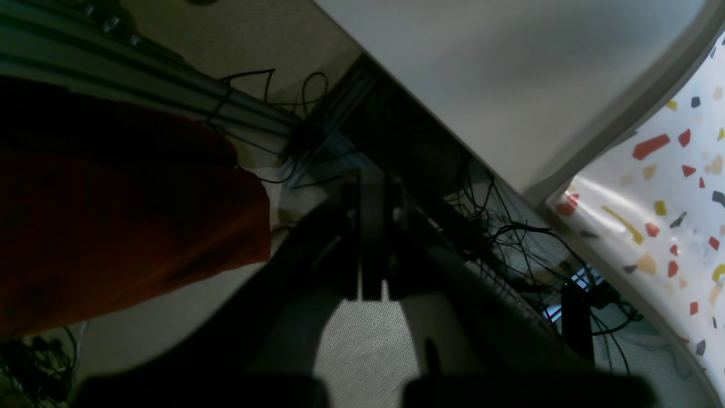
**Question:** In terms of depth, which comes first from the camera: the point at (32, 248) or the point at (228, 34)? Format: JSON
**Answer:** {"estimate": "point at (32, 248)"}

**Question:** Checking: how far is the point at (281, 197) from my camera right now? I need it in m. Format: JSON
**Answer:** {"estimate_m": 1.009}

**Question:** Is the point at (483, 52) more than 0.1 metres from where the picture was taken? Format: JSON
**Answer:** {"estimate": true}

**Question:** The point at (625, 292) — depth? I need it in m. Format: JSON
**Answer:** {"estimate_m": 0.184}

